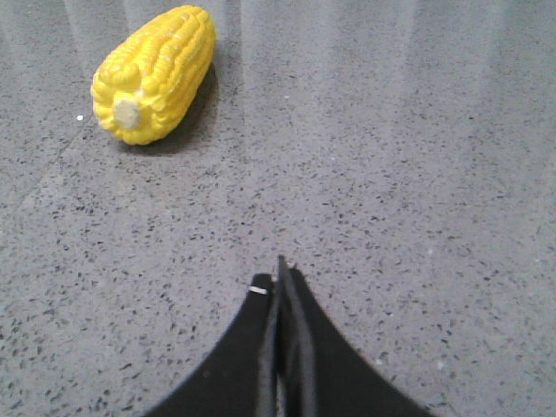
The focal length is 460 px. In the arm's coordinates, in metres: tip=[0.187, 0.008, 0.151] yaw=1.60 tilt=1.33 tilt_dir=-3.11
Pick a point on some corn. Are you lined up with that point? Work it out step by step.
Corn: pixel (146, 84)
Going straight down, the gripper lands at: (287, 406)
Offset right in the picture ~ -0.066 m
Offset up in the picture ~ 0.141 m
Picture right, in the arm's axes = (cos(yaw), sin(yaw)) = (cos(1.60), sin(1.60)) = (-0.029, 1.000)
Picture up, in the arm's axes = (-sin(yaw), cos(yaw)) = (-1.000, -0.029)
Move = offset right * picture right + offset up * picture up = -0.066 * (-0.029, 1.000) + 0.141 * (-1.000, -0.029) = (-0.139, -0.070) m
Goal = tip + move = (0.187, 0.008) + (-0.139, -0.070) = (0.048, -0.062) m
Distance to move = sqrt((-0.139)**2 + (-0.070)**2) = 0.156 m
Lined up (within 0.02 m)? 0.156 >= 0.02, so no
